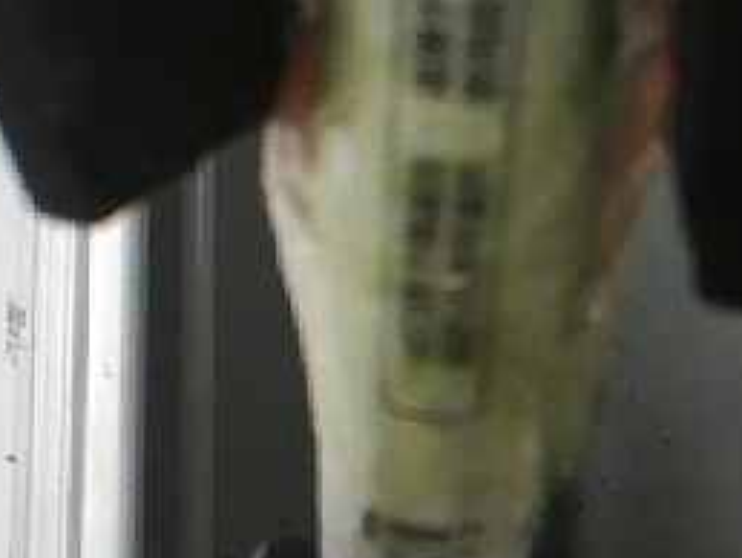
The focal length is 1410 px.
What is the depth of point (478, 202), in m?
0.07
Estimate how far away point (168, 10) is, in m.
0.06
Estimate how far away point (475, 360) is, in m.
0.07
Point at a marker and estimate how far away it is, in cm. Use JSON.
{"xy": [452, 182], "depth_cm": 6.5}
